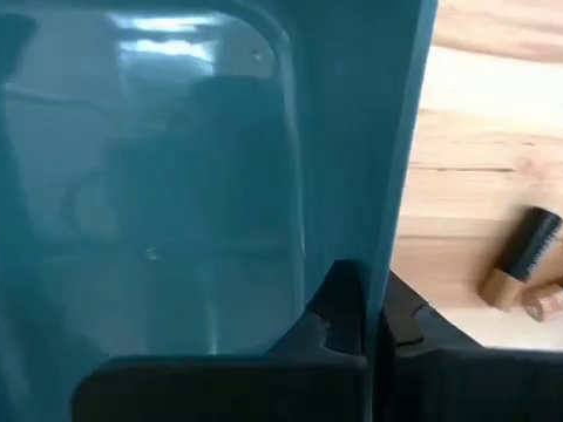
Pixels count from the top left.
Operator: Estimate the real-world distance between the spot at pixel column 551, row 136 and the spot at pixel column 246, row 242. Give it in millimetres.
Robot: 138 millimeters
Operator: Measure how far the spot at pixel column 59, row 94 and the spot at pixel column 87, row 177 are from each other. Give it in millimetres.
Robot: 28 millimeters
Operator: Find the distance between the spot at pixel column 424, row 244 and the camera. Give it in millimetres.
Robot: 161 millimeters
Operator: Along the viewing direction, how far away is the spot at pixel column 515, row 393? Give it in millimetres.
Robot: 34 millimeters
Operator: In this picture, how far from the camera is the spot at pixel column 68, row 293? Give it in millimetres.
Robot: 146 millimeters
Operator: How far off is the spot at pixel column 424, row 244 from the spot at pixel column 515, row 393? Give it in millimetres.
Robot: 133 millimeters
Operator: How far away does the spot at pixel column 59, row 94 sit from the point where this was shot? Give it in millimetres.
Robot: 128 millimeters
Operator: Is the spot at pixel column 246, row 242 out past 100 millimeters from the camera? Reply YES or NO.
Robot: YES
